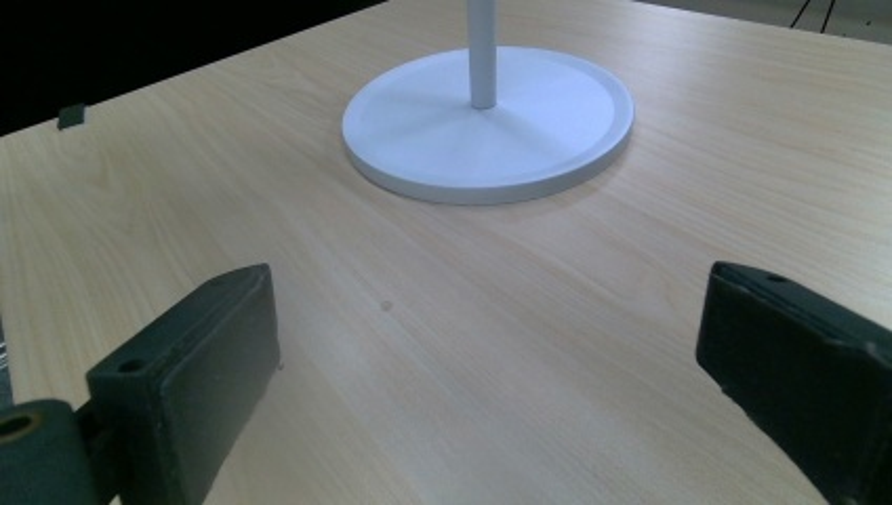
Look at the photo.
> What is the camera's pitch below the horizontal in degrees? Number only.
44
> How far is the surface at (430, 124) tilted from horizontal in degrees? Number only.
0
